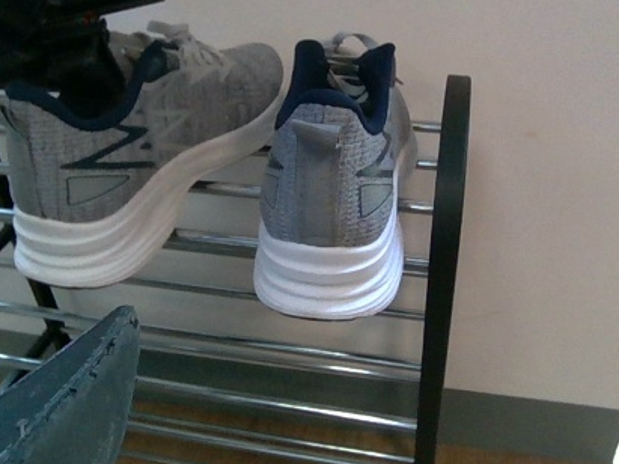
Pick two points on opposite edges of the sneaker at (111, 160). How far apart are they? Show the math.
True span ≈ 17.7 cm
Endpoints: (13, 208), (281, 78)
Span in the image = √((281 − 13)² + (208 − 78)²) = 298 px
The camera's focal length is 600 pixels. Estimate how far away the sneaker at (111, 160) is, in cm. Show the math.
Distance from the camera = focal length × true span / span in the image = 600 × 17.7 / 298 = 35.6 cm
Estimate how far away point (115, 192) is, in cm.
32.9
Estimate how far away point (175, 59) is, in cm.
34.0
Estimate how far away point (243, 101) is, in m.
0.36
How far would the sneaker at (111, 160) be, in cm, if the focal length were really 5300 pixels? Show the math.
Distance from the camera = focal length × true span / span in the image = 5300 × 17.7 / 298 = 314.8 cm
